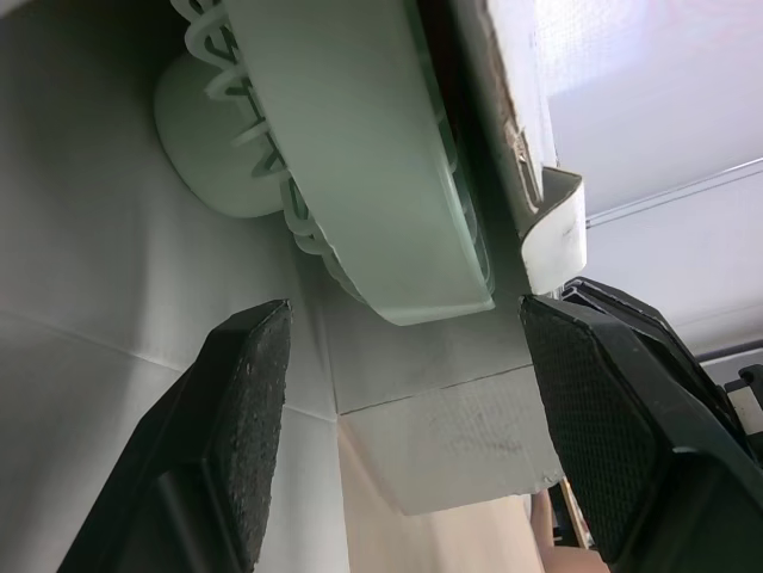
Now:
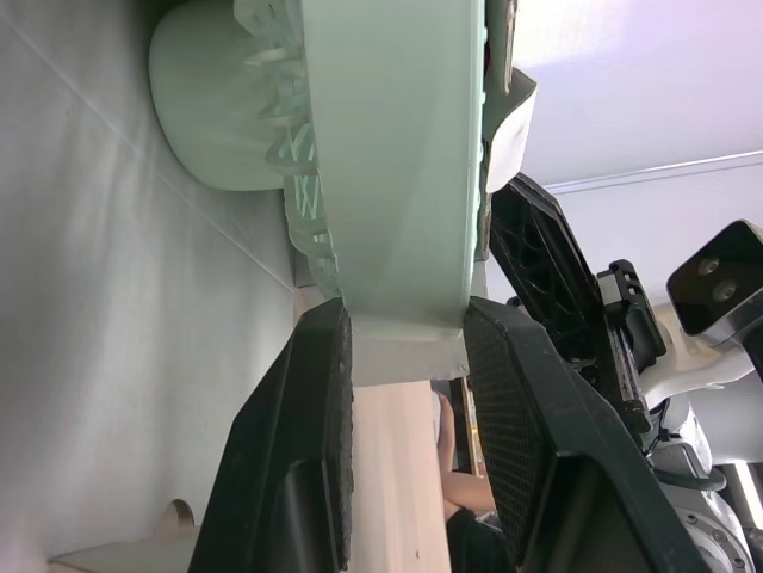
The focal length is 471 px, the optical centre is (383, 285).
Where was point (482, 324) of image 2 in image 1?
on the gripper
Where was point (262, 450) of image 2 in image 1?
on the gripper
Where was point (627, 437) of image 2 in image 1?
on the gripper
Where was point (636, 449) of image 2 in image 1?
on the gripper
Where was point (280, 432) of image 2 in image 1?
on the gripper
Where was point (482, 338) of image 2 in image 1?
on the gripper
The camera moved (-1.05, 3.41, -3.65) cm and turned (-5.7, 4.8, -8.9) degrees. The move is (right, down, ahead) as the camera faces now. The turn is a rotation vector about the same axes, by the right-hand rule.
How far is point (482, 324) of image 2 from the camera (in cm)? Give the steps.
Same point in image 1: it moves with the camera, so can't triangulate
Depth ≈ 8.4 cm
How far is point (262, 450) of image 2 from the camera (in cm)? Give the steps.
Same point in image 1: it moves with the camera, so can't triangulate
Depth ≈ 6.2 cm
